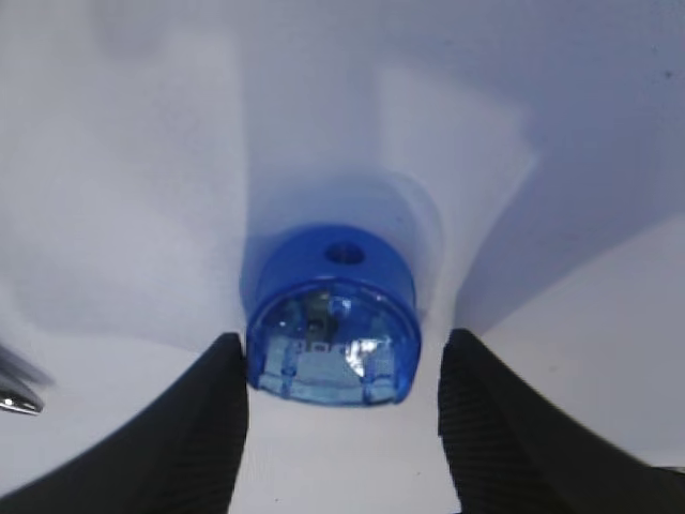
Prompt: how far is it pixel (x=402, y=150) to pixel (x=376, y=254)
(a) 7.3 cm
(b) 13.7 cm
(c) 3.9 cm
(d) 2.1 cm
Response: d

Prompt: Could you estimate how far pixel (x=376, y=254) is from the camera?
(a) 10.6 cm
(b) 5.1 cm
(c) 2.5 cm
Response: a

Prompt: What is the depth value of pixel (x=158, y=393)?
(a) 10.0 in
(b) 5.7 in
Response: b

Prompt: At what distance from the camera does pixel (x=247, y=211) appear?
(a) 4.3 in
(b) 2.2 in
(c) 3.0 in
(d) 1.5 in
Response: a

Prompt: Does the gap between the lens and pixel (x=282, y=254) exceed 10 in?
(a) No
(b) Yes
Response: a

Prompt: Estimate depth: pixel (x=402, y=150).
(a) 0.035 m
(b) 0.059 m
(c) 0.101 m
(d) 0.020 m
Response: c

